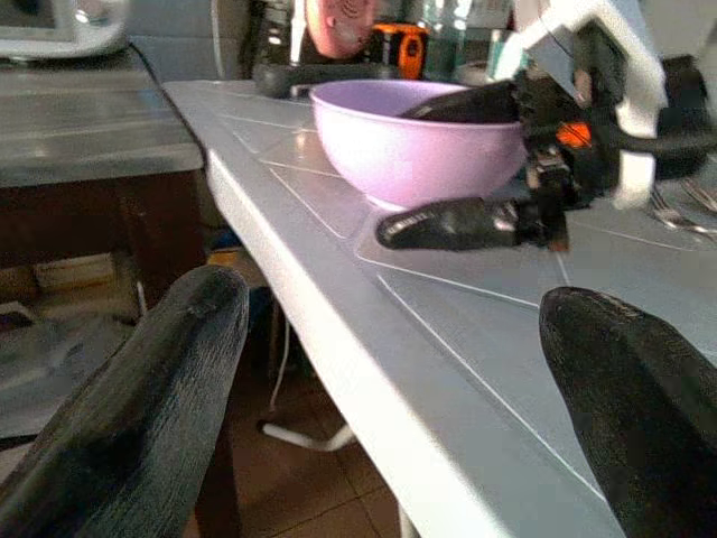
- Tell me how far into the scene point x=633, y=102 sits, measured from the camera.
- 6.5 inches.
- In this photo, does point x=141, y=228 lie less than 40 inches from the point the shot was taken from?
- Yes.
- Give the depth of point x=53, y=181 relative to the camera.
- 12.7 inches.
- Compute the norm of the vector from point x=260, y=154 to point x=141, y=228.
- 4.6 inches.
- Say which is nearer to the lens: point x=260, y=154 or point x=122, y=33.
- Point x=260, y=154.
- Find out if point x=189, y=127 is farther than 20 inches from the camera
- No.
- From this vantage point, how far off is point x=528, y=21?
- 6.4 inches.
